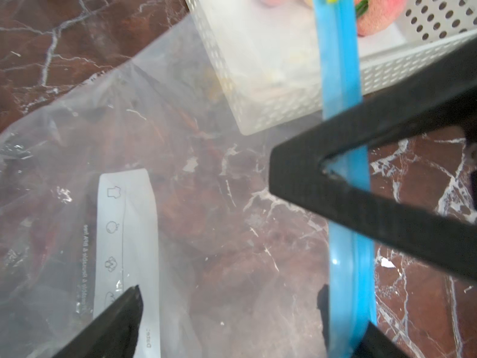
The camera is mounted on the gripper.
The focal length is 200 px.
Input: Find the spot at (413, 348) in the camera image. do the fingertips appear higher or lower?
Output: Higher
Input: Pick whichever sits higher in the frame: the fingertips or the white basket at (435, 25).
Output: The white basket at (435, 25)
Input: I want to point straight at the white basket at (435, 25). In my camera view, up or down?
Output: Up
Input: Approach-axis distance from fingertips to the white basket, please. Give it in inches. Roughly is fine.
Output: 12 inches
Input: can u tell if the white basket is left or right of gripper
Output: Right
